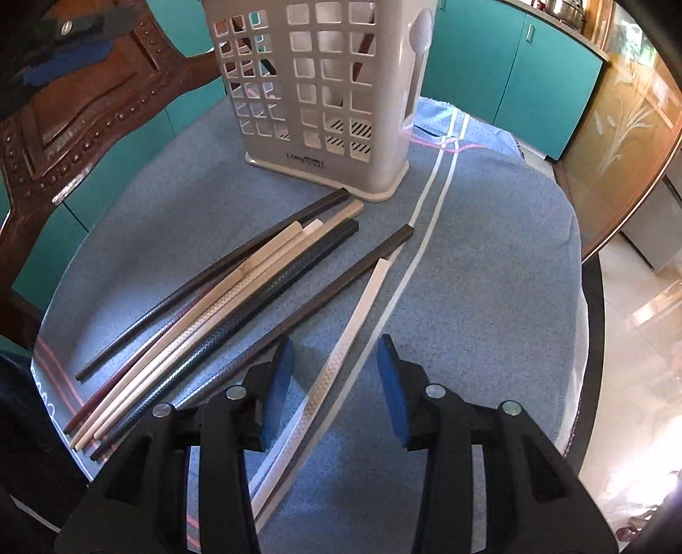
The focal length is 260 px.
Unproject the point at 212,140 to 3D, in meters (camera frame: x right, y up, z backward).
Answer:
(-0.124, 0.135, -0.214)

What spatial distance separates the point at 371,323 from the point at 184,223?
5.81 inches

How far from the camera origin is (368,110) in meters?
0.124

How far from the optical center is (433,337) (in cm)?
12.9

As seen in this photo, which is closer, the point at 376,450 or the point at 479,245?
the point at 376,450

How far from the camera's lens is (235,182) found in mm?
187

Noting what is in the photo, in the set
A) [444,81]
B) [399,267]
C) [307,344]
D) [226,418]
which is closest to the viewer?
[226,418]

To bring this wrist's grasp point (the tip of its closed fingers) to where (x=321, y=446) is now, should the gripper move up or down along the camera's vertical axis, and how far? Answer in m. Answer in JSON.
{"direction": "down", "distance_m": 0.042}

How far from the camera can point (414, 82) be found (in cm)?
13.0

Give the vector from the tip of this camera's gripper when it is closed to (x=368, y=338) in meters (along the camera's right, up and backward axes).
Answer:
(0.014, 0.005, -0.001)

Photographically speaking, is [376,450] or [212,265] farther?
[212,265]

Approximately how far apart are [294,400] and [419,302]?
0.083 m

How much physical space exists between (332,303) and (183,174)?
0.180 metres

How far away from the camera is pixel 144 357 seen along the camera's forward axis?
116 mm

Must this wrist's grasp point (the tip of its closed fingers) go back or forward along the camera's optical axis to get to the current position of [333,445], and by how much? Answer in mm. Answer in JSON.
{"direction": "back", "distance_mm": 26}

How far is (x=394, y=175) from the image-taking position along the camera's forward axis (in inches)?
7.00

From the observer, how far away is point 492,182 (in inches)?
6.91

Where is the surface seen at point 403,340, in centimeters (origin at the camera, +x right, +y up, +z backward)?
(3.4, -3.3, -12.9)

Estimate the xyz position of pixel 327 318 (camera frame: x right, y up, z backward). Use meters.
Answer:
(-0.005, -0.022, -0.135)

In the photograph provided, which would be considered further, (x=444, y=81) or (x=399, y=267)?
(x=444, y=81)

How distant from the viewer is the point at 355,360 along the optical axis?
12.5 centimetres

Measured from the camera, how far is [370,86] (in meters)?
0.110

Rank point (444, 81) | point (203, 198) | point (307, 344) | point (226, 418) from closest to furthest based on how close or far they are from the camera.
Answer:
point (226, 418)
point (307, 344)
point (203, 198)
point (444, 81)

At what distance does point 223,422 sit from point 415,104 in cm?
20.8

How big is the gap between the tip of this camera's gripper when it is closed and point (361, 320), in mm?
18
